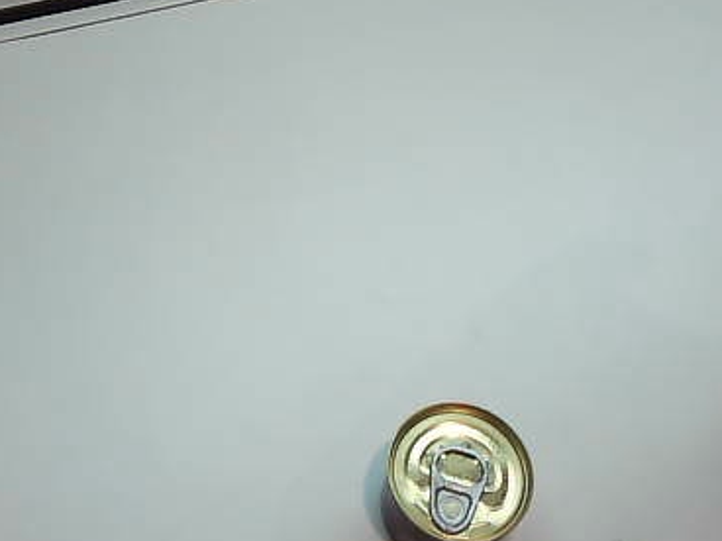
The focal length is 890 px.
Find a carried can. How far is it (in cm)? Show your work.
Location: (458, 491)
Edge pixels: (388, 455), (518, 520)
Size in the image = sqrt((518 - 388)**2 + (520 - 455)**2) = 145 px
Physical size ~ 5.2 cm
Distance from the camera = focal length * physical size / size in the image = 890 * 5.2 / 145 = 31.9 cm
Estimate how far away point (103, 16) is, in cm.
52.6
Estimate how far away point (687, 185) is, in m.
0.47
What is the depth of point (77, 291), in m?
0.41
